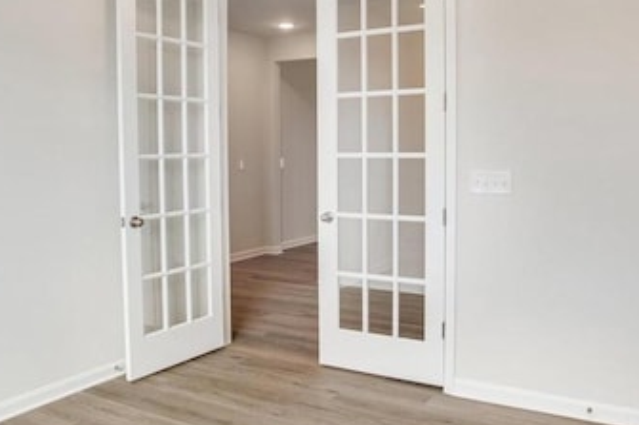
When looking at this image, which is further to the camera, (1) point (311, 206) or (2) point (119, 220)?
(1) point (311, 206)

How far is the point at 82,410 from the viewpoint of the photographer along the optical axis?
125 inches

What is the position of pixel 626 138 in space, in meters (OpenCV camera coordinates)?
(1.38, -0.34, 2.87)

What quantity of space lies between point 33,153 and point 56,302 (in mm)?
785

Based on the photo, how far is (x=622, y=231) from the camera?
291cm

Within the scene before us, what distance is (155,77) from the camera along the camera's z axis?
3.62 meters

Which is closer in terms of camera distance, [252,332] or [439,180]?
[439,180]

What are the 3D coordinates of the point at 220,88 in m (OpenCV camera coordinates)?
(-0.64, -0.80, 4.03)

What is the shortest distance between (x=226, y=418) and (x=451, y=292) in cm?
130

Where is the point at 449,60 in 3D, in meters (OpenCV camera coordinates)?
(0.67, -0.79, 3.24)

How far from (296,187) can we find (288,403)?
520 cm

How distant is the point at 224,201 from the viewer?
163 inches

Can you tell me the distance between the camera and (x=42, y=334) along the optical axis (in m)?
3.25

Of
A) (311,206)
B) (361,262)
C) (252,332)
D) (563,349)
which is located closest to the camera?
(563,349)

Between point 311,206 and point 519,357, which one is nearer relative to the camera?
point 519,357

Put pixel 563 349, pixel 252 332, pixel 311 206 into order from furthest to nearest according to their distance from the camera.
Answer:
pixel 311 206
pixel 252 332
pixel 563 349

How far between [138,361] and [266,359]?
0.80 metres

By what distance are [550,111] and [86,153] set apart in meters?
2.40

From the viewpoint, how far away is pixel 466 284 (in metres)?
3.32

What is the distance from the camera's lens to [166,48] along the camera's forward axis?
3702mm

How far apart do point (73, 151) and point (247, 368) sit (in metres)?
1.59

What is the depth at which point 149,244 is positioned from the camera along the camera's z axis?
3.66m

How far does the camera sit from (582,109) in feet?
9.69
